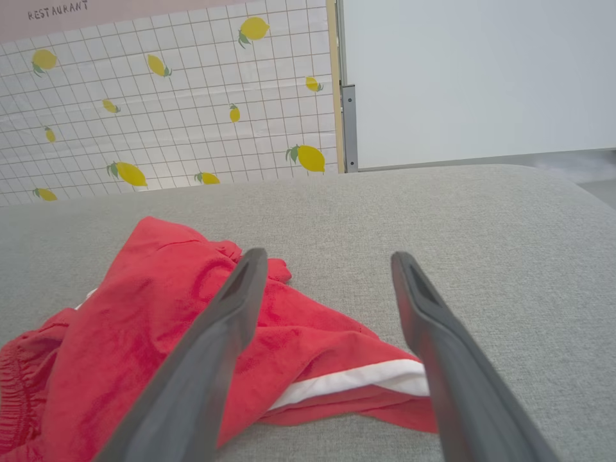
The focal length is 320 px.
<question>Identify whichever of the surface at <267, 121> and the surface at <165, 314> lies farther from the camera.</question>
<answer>surface at <267, 121></answer>
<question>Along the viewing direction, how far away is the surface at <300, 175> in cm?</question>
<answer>100.0</answer>
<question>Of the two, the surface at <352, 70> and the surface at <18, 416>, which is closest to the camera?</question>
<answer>surface at <18, 416></answer>
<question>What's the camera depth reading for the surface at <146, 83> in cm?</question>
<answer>86.7</answer>
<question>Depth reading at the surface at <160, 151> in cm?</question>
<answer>97.9</answer>
